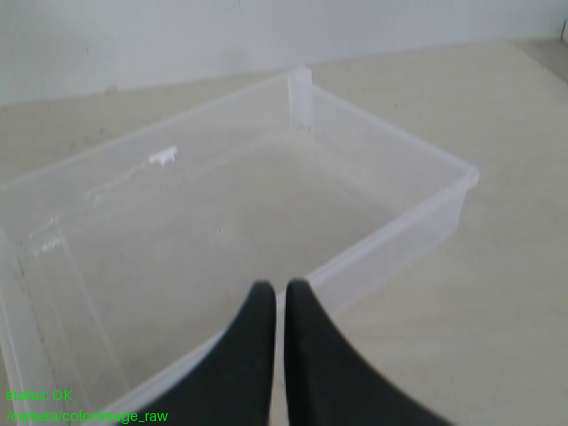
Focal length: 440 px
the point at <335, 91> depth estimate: 58.3 centimeters
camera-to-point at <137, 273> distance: 36.1 centimeters
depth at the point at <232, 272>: 35.1 centimeters
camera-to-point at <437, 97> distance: 54.1 centimeters
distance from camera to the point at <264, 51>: 64.1 centimeters
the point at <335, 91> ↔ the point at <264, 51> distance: 13.6 centimeters
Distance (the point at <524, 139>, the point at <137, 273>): 39.6 centimeters
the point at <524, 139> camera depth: 45.0 centimeters
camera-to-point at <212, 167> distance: 47.3 centimeters
